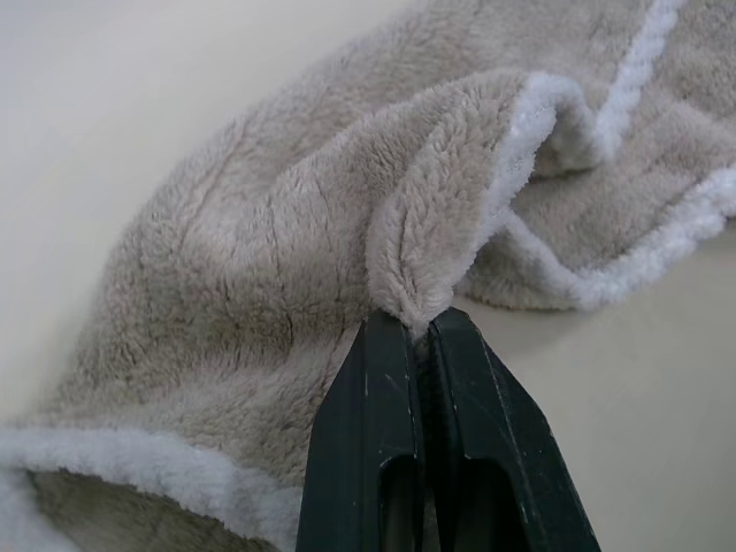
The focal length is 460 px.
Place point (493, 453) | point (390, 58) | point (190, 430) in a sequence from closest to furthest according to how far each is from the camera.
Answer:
point (493, 453), point (190, 430), point (390, 58)

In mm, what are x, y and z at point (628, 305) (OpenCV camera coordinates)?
(58, 6, 101)

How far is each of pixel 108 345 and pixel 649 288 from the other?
0.395ft

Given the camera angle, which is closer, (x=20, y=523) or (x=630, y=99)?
(x=20, y=523)

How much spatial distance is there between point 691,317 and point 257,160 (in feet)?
0.35

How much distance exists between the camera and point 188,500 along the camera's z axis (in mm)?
75

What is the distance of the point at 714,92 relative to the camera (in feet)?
0.38

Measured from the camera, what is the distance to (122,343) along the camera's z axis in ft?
0.32

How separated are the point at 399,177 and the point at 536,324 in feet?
0.15

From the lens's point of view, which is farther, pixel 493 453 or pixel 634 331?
pixel 634 331

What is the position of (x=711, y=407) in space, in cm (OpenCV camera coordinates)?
(7.3, 2.8, 9.6)

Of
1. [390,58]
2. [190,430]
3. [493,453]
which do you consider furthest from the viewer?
[390,58]

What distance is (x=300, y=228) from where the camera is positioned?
0.10 meters

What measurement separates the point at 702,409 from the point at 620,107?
0.247 feet

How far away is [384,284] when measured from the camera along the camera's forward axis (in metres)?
0.08

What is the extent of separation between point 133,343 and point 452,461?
7.2 centimetres

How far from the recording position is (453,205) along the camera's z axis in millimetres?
84

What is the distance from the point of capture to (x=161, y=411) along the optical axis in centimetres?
9.1

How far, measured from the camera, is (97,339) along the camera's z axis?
0.321ft

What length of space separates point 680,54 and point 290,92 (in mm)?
107

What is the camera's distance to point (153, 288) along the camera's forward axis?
0.323 feet

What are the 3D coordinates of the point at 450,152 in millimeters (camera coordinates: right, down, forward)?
(16, -24, 86)

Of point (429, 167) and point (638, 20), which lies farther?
point (638, 20)
